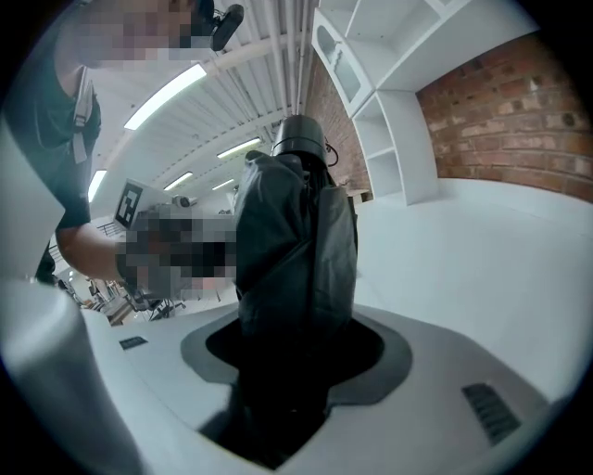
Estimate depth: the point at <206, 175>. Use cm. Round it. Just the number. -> 401
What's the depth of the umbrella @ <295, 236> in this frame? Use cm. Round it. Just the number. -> 7
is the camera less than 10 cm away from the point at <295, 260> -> Yes.
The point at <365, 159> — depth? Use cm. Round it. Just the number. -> 69
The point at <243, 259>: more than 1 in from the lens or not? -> Yes.
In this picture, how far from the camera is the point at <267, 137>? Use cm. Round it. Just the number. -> 361
